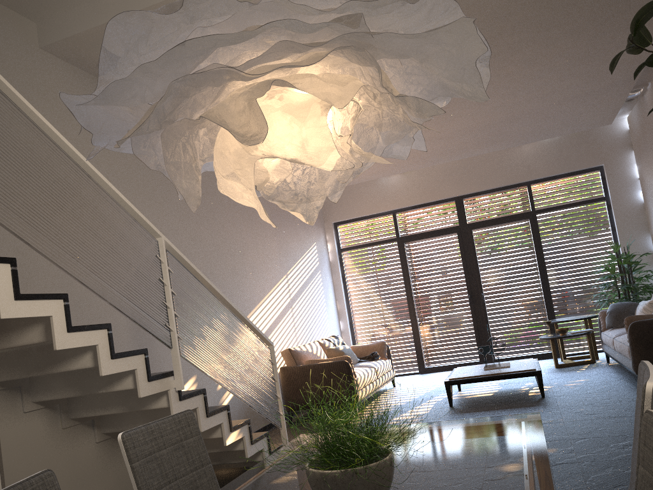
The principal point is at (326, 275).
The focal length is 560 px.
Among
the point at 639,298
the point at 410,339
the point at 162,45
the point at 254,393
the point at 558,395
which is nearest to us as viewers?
the point at 162,45

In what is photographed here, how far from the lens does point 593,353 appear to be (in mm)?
7955

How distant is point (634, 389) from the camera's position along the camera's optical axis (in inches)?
226

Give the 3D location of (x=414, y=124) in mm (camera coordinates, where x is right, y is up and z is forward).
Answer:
(247, 428, 1592)

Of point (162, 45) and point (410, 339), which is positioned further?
point (410, 339)

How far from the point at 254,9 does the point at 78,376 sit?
9.59 feet

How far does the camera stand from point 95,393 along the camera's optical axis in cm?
347

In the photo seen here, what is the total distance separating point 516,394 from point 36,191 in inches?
216

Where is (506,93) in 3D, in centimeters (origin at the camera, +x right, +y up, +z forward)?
(206, 209, 647)

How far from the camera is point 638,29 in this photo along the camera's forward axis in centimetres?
373

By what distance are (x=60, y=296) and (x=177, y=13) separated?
2.06 meters

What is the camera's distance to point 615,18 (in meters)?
5.01

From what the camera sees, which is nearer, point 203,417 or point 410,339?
point 203,417

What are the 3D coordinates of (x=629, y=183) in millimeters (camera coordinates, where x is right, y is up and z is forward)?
(4685, 1434, 8744)

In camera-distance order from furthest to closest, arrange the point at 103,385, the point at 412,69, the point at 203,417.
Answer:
the point at 203,417, the point at 103,385, the point at 412,69

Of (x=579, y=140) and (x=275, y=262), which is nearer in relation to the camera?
(x=275, y=262)

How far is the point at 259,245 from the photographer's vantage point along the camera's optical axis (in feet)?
24.4

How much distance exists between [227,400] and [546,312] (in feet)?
18.6

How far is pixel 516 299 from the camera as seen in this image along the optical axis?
30.8ft

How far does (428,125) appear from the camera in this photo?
7.19 m

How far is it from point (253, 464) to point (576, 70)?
5.26 meters

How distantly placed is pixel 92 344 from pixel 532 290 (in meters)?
7.84

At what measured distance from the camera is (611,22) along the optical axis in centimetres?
508
